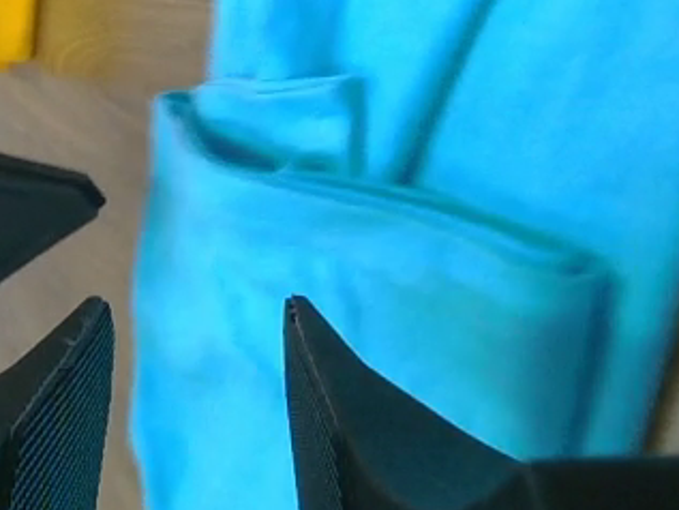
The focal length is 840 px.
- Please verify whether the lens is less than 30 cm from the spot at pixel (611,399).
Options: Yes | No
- Yes
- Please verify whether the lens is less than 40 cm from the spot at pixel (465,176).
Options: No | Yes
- Yes
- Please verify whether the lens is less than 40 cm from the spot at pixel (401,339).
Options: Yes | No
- Yes
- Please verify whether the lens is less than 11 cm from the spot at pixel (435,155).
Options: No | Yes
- No
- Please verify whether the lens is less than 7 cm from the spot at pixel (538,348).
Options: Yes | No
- No
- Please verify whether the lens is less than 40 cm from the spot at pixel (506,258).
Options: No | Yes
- Yes
